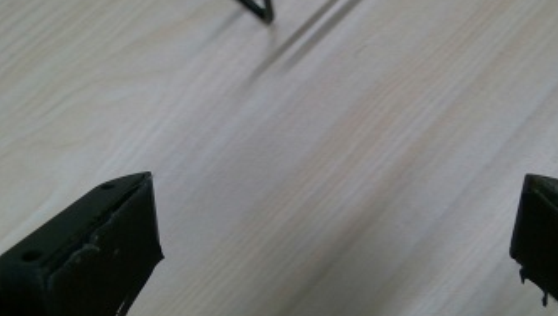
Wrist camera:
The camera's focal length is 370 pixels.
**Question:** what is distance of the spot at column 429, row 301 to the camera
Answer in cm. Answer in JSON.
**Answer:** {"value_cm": 14}

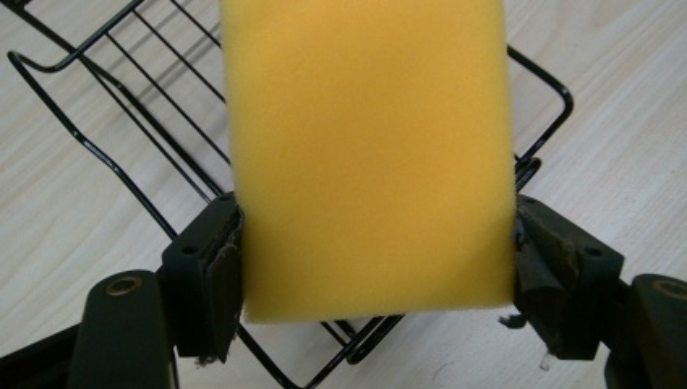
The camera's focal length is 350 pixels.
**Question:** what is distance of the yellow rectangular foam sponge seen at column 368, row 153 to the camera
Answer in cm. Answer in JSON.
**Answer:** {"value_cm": 8}

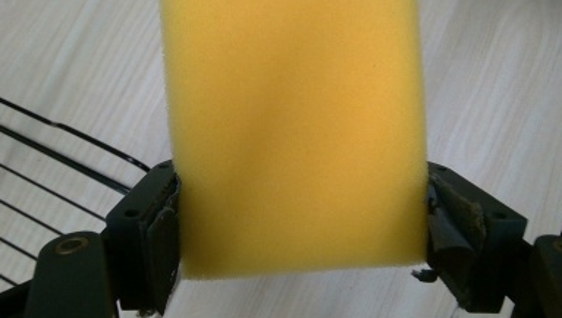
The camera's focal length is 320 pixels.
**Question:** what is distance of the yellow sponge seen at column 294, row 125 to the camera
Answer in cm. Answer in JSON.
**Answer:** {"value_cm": 8}

